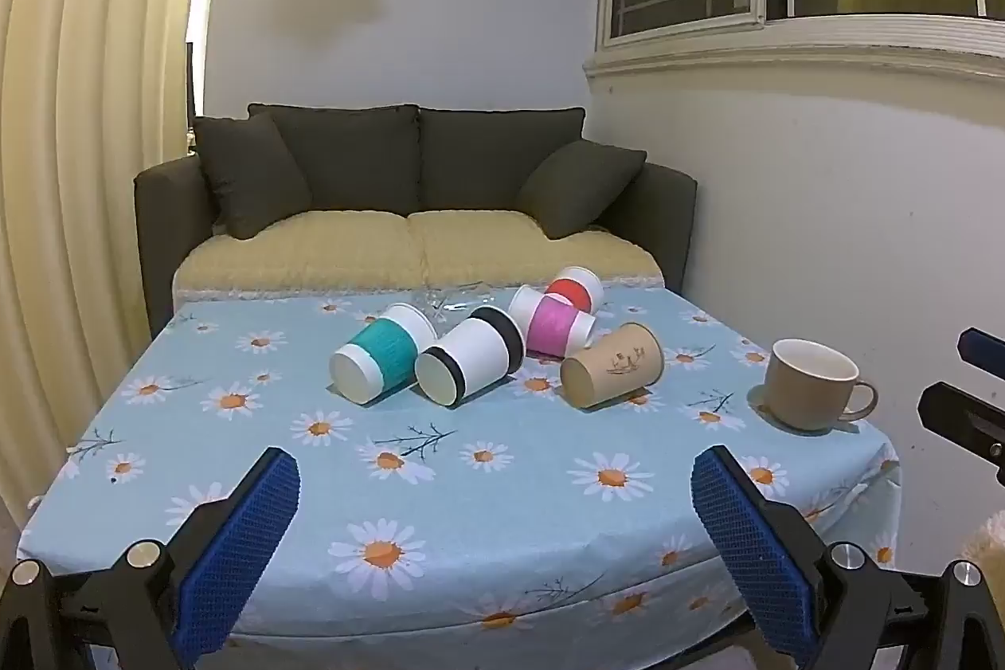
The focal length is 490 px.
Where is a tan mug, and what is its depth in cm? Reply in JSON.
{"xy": [811, 393], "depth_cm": 39.6}
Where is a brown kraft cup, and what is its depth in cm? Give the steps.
Location: (612, 377)
Edge pixels: (563, 393), (659, 342)
Apparent size = √((659 - 563)² + (393 - 342)²) = 109 px
Actual size ≈ 10.7 cm
Depth = focal length × actual size / apparent size = 490 × 10.7 / 109 = 48.1 cm
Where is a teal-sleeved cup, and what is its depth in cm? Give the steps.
Location: (381, 365)
Edge pixels: (339, 395), (429, 321)
Apparent size = √((429 - 339)² + (395 - 321)²) = 117 px
Actual size ≈ 11.2 cm
Depth = focal length × actual size / apparent size = 490 × 11.2 / 117 = 46.9 cm
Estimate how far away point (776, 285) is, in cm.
91.9
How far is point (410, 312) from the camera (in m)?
0.478
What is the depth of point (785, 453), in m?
0.386
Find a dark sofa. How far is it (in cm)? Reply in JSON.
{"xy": [417, 197], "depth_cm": 149.5}
